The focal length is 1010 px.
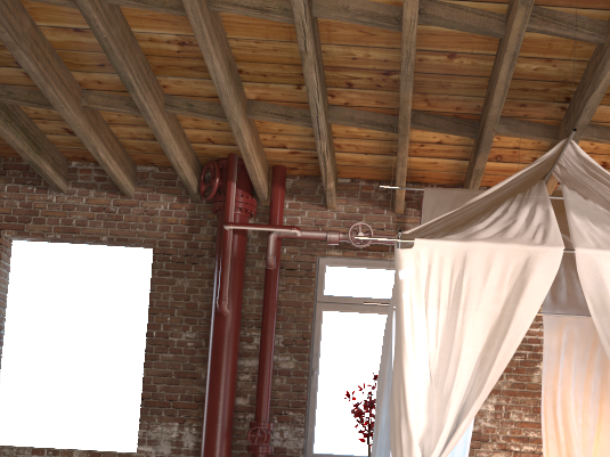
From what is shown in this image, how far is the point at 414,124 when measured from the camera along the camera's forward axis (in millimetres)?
7383

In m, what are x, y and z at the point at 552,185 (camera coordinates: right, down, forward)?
(1.92, -0.34, 7.82)

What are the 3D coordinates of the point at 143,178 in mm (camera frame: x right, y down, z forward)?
(-1397, -414, 9118)

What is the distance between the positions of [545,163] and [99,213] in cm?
474

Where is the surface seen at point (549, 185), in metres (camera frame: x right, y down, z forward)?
(1.90, -0.34, 7.83)

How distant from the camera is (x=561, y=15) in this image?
584cm

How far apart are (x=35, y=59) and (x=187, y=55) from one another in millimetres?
930

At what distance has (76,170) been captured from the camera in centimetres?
918

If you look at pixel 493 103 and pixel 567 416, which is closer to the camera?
pixel 493 103

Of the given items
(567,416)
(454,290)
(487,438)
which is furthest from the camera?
(487,438)

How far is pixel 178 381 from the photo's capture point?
8.69 metres

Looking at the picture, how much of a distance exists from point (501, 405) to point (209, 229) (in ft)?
9.71

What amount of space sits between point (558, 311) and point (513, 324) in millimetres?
2365

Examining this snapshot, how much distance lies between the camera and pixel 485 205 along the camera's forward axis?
18.4ft

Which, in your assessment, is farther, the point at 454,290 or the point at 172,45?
the point at 172,45

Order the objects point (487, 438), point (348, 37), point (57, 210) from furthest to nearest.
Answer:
point (57, 210) > point (487, 438) > point (348, 37)

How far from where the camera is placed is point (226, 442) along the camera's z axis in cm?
827

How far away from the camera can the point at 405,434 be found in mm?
4997

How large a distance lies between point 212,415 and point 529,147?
3343 mm

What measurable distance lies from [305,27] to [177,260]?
3.62m

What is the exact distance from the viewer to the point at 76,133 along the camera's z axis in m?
7.70

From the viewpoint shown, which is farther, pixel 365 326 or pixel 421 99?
pixel 365 326

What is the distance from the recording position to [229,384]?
8378 millimetres
